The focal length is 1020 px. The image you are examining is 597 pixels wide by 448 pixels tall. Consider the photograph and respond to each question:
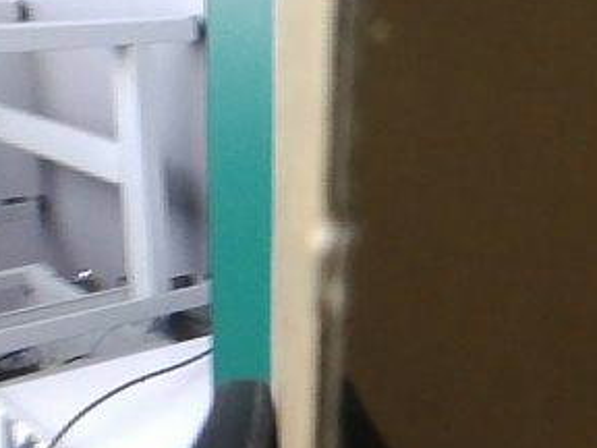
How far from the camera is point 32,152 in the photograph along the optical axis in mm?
2652

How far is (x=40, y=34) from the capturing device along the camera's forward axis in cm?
172.1

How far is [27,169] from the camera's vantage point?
2726 millimetres

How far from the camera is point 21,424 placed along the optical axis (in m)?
1.559

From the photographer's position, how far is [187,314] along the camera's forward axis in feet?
7.119

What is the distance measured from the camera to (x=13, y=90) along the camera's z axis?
8.571 ft

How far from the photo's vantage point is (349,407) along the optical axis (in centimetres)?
11.0

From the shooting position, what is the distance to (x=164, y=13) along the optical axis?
2051mm

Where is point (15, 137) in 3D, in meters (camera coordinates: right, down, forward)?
(-0.688, -0.210, 2.479)

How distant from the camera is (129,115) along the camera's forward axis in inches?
77.29
